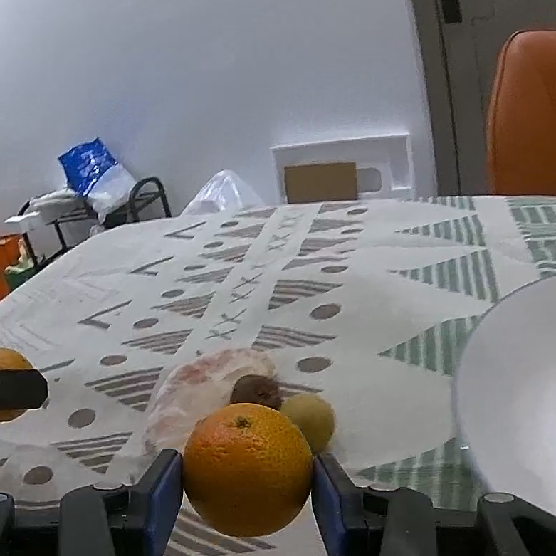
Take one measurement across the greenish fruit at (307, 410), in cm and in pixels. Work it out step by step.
Physical size ~ 2.5 cm
Edges: (295, 394), (329, 439)
Size in the image = sqrt((329 - 295)**2 + (439 - 394)**2) = 56 px
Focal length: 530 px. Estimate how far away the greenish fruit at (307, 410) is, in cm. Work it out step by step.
Depth = focal length * physical size / size in the image = 530 * 2.5 / 56 = 23.7 cm
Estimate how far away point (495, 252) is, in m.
0.349
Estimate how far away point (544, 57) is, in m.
0.554
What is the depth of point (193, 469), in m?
0.130
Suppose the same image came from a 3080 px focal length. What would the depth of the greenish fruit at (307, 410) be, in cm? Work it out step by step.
Depth = focal length * physical size / size in the image = 3080 * 2.5 / 56 = 137.5 cm
